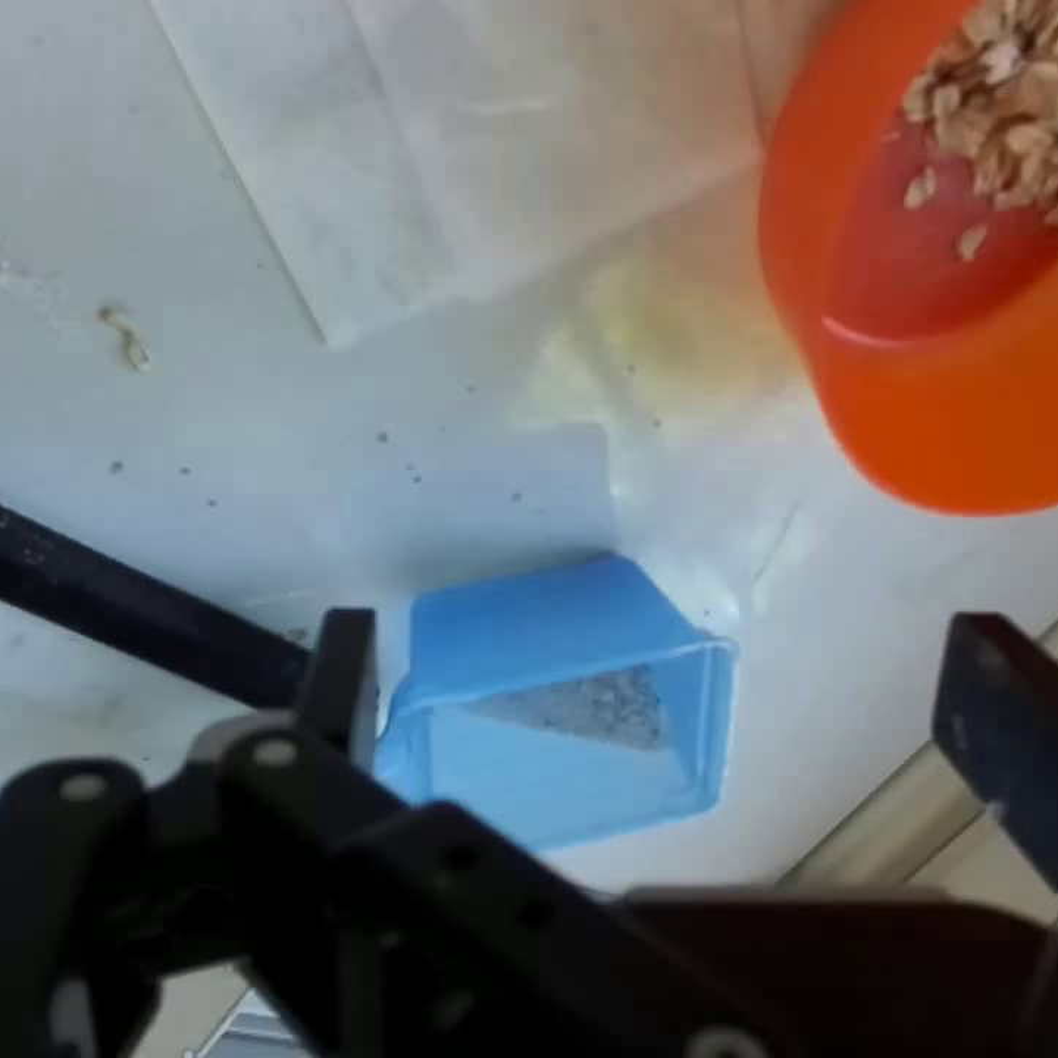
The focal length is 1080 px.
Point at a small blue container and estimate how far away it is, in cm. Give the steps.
Position in the image: (559, 717)
Opposite edges: (527, 575), (581, 841)
Size in pixels = √((581 − 527)² + (841 − 575)²) = 271 px
Actual size ≈ 6.9 cm
Distance = focal length × actual size ÷ size in pixels = 1080 × 6.9 ÷ 271 = 27.5 cm
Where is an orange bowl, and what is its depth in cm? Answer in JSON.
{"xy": [1010, 398], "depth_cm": 24.4}
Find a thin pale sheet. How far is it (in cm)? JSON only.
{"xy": [572, 100], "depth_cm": 20.3}
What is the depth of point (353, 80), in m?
0.19
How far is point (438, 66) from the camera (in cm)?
19.4
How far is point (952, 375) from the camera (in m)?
0.25
